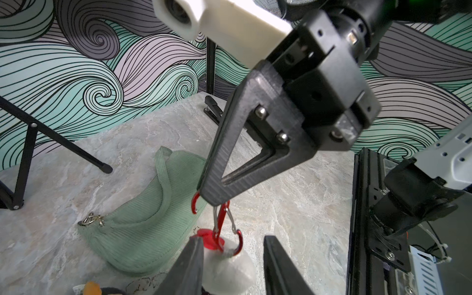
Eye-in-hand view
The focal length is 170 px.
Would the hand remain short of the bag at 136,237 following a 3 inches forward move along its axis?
Yes.
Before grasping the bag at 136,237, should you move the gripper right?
No.
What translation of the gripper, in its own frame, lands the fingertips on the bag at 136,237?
6.9 inches to the left, 7.1 inches down and 5.5 inches forward.
